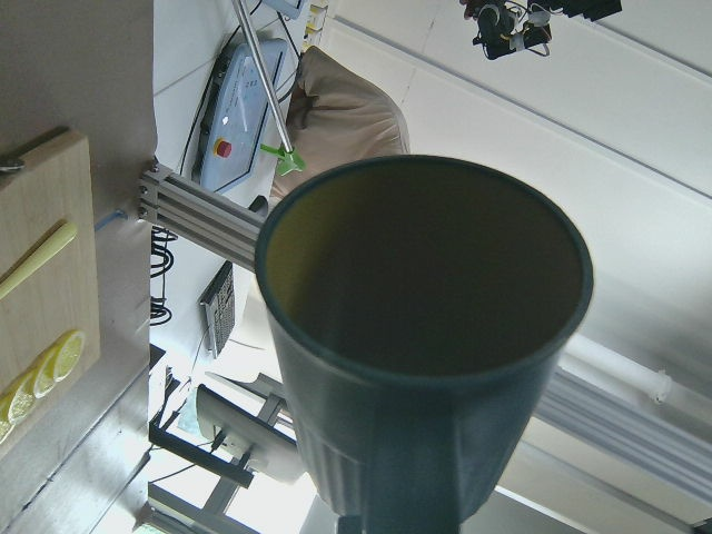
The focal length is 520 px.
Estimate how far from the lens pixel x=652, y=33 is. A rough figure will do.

2.0 metres.

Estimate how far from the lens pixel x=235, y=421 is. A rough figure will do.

1.2 metres.

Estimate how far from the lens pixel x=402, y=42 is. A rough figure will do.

2.3 metres.

